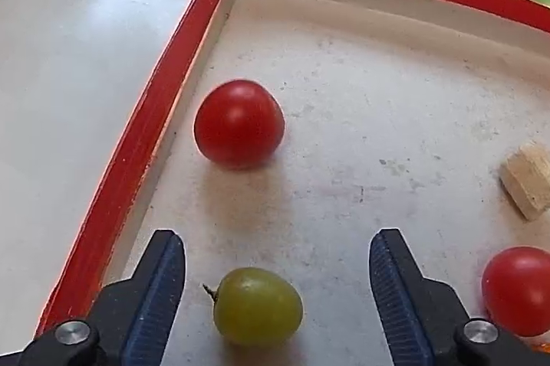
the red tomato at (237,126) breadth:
3.2 cm.
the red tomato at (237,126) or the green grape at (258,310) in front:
The green grape.
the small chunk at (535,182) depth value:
16.3 cm.
